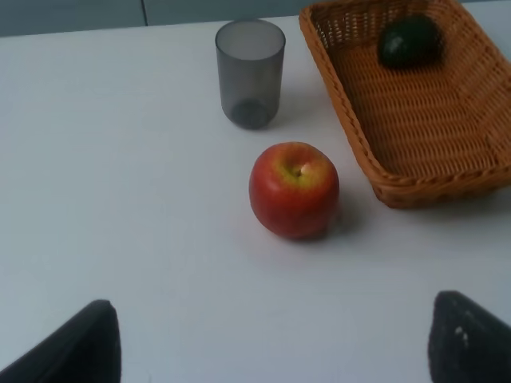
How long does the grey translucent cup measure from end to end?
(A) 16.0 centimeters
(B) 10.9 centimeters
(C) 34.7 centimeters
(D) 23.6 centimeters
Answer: B
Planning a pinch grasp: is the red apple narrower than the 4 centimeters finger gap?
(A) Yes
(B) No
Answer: B
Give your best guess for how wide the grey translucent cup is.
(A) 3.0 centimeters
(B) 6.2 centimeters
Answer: B
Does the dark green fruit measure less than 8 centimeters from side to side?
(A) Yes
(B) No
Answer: A
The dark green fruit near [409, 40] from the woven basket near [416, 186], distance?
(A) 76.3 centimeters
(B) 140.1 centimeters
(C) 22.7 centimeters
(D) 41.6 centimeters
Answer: C
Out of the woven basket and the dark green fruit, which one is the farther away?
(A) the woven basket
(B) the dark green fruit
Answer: B
